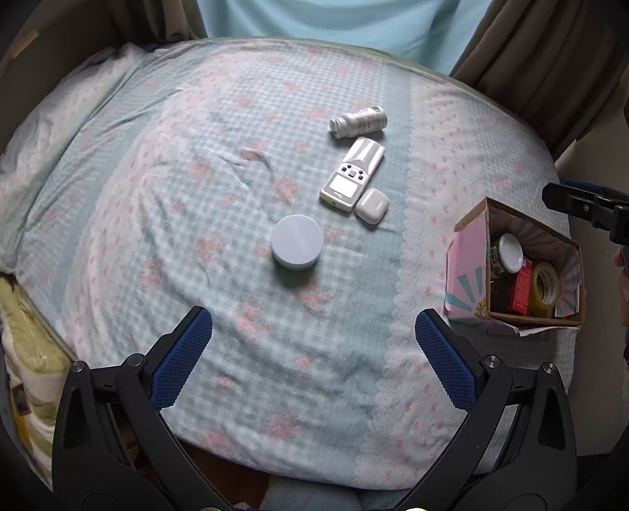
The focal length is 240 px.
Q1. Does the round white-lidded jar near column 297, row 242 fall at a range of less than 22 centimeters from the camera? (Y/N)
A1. N.

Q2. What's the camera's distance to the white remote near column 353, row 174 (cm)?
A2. Around 38.3 centimeters.

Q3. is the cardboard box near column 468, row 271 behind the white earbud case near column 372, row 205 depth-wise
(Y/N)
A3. N.

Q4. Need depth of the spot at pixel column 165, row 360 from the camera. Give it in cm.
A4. Around 6.7 centimeters.

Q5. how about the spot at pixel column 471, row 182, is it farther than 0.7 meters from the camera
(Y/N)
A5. N.

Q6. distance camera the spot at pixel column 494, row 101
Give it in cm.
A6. Around 57.1 centimeters.

